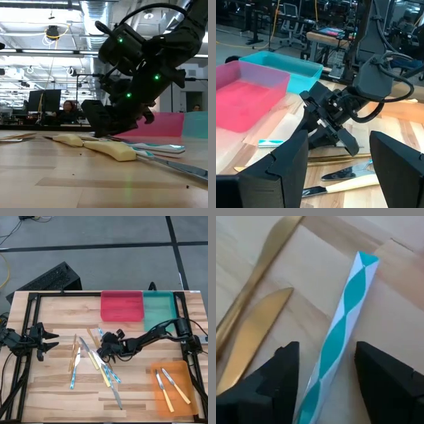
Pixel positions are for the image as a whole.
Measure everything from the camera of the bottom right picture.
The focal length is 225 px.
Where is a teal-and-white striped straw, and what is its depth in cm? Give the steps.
Position in the image: (342, 326)
Edge pixels: (323, 342), (343, 349)
Size in the image = √((343 - 323)² + (349 - 342)²) = 21 px
Physical size ≈ 1.1 cm
Depth = focal length × physical size / size in the image = 225 × 1.1 / 21 = 11.8 cm
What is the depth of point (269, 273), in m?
0.14
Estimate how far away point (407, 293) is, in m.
0.14
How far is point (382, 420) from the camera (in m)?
0.08
